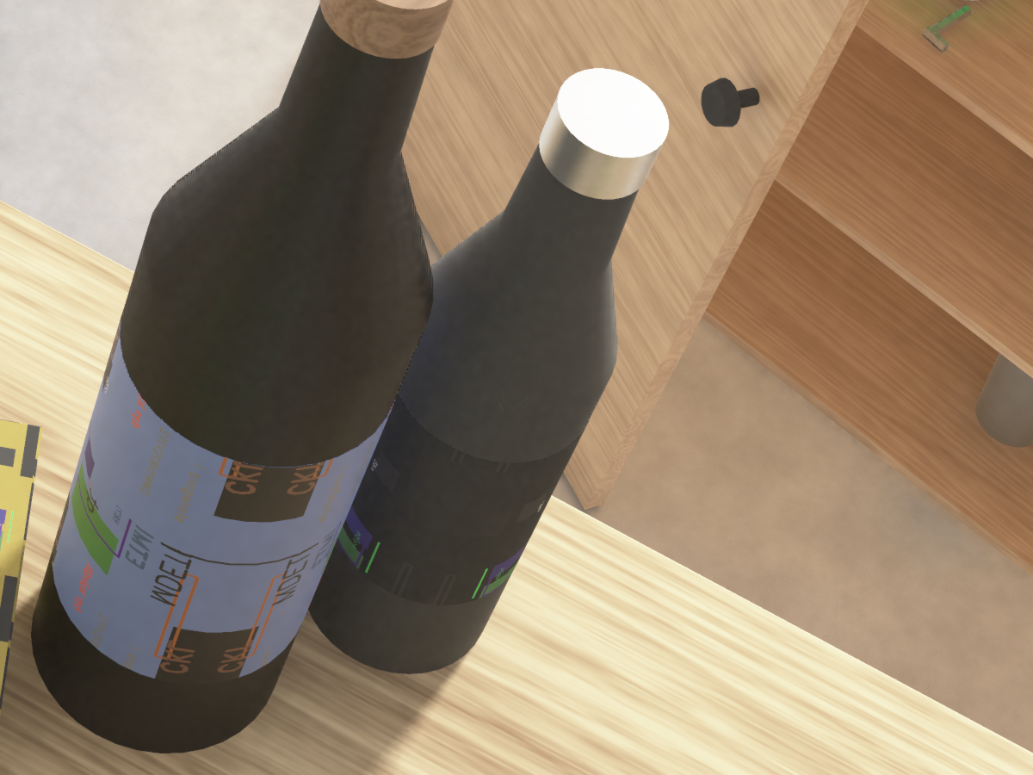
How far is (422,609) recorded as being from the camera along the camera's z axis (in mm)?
958

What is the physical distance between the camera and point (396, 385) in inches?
32.91

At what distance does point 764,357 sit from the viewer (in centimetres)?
217.7

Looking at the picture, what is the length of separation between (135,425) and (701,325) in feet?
4.479

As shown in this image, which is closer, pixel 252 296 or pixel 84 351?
pixel 252 296

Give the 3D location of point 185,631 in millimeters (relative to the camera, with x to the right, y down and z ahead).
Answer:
(-92, 68, 895)

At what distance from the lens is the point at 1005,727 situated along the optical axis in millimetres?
2058

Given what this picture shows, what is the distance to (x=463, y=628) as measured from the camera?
38.40 inches

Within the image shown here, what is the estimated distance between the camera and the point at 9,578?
0.916 metres

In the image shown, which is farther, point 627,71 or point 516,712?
point 627,71

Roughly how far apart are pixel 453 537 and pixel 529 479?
0.033 meters

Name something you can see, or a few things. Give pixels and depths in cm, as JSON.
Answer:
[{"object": "bottle", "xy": [244, 397], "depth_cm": 81.0}]

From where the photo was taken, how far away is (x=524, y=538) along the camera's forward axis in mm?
948

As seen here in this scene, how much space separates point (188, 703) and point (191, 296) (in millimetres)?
169

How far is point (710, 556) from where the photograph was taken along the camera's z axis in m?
2.073

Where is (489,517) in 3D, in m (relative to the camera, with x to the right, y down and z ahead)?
(-0.008, 0.037, 0.922)

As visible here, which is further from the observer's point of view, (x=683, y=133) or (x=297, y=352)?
(x=683, y=133)

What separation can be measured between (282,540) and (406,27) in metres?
0.183
